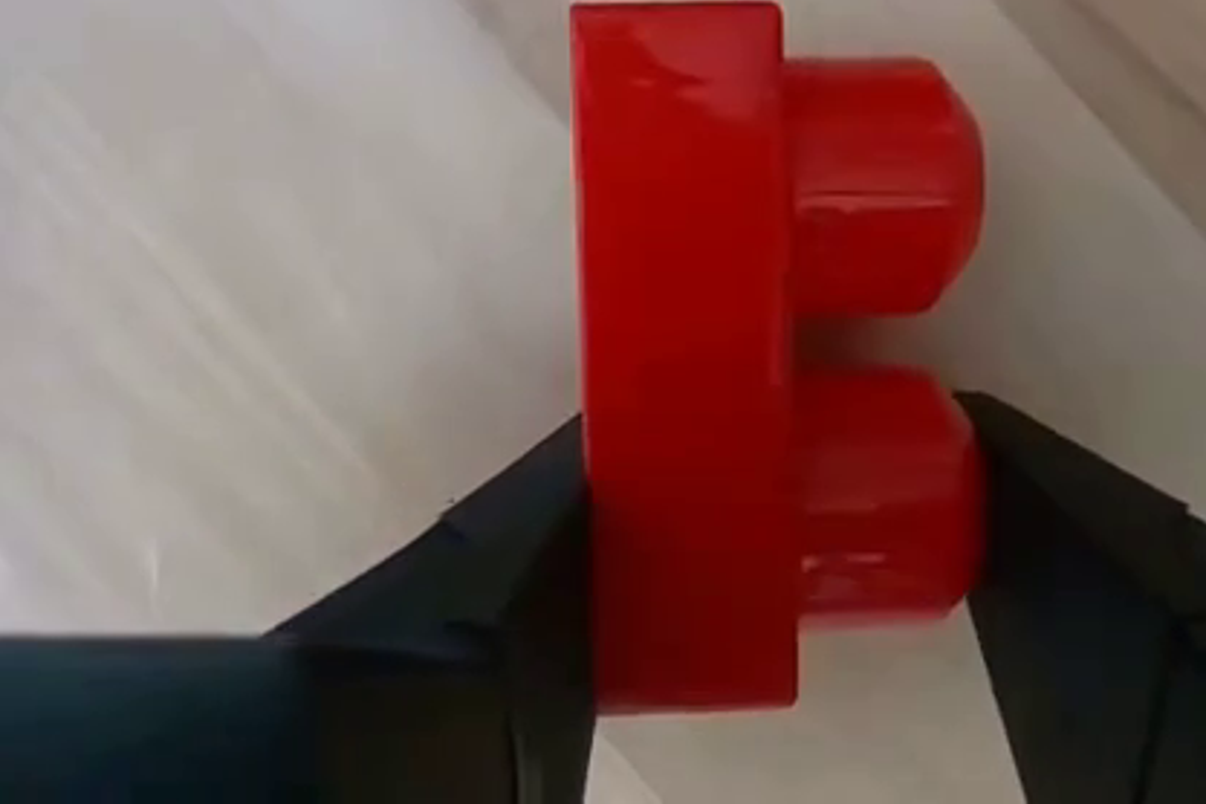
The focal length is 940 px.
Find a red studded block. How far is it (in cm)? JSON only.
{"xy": [779, 172], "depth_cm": 8.0}
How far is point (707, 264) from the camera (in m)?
0.080
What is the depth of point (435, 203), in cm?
11.5
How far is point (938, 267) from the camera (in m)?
0.088
